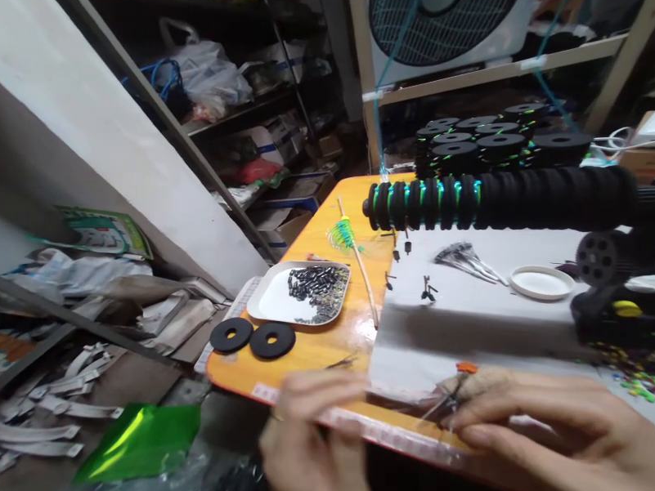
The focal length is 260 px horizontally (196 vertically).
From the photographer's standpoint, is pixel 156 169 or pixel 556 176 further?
pixel 156 169

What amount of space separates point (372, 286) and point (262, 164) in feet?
3.579

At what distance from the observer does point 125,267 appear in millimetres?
773

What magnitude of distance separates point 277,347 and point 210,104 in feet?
3.249

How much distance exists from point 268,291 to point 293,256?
9.9 cm

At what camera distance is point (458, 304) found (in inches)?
12.14

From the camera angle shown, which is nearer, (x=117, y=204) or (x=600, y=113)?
(x=600, y=113)

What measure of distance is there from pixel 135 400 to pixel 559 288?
1018 millimetres

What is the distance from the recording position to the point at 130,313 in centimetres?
80.1

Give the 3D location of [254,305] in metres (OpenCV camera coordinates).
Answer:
(-0.109, 0.118, 0.383)

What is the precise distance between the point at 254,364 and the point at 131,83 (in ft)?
3.158

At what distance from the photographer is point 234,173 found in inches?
46.47

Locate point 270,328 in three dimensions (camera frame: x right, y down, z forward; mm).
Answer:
(-74, 139, 329)

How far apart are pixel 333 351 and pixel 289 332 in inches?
2.42

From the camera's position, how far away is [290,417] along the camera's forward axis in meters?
0.148

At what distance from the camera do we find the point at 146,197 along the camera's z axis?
0.668 meters

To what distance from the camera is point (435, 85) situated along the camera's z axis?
57.5cm

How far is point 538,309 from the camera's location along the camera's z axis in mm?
290

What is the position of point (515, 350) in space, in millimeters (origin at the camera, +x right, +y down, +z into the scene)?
(172, 129, 258)

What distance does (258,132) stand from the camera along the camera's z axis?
1.231 m

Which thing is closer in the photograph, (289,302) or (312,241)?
(289,302)

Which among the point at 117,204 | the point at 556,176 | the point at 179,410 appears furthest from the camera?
the point at 179,410

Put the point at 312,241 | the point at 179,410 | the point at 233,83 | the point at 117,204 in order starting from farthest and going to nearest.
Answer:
the point at 233,83 → the point at 179,410 → the point at 117,204 → the point at 312,241
